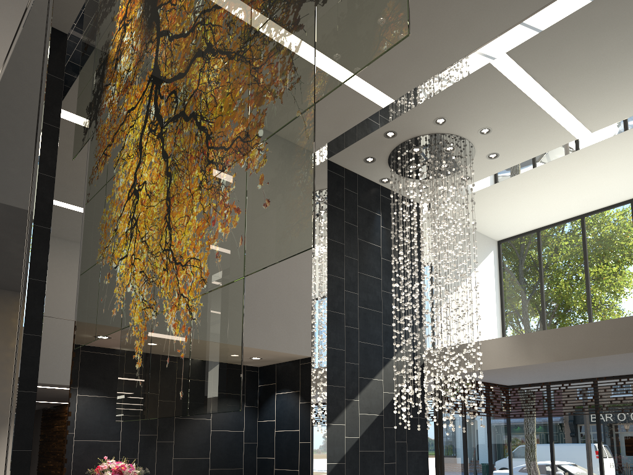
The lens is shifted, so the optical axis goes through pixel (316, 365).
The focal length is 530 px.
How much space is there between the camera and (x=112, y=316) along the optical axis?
340 cm

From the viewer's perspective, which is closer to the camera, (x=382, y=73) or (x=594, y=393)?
(x=382, y=73)

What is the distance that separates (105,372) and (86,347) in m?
0.38

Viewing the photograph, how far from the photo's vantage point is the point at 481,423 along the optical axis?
33.6 feet

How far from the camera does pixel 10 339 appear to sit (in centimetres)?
120

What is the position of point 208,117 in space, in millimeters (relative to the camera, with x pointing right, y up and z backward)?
(-543, 1241, -2670)

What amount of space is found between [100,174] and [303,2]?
2.34 metres

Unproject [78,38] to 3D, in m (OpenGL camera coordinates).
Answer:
(-2.61, 3.58, -5.85)

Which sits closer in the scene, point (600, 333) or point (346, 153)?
point (600, 333)

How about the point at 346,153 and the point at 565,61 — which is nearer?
the point at 565,61

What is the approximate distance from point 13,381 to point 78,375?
19.6 ft

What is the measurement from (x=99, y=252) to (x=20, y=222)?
105 inches

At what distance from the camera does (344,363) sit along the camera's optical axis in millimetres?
7985

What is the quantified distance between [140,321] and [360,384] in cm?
541

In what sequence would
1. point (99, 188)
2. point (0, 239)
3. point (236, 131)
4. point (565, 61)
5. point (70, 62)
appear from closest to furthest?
point (0, 239) < point (236, 131) < point (99, 188) < point (70, 62) < point (565, 61)

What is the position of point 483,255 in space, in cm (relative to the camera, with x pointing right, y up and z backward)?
(345, 227, -1101)

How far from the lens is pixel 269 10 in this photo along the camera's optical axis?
232cm

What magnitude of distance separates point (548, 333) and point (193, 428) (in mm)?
5445

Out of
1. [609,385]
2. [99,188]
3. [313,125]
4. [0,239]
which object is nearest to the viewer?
[0,239]

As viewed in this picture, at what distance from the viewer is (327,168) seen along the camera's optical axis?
8235mm

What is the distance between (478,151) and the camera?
8025 millimetres

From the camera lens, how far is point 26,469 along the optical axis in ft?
16.6

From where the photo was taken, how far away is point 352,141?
25.5 ft
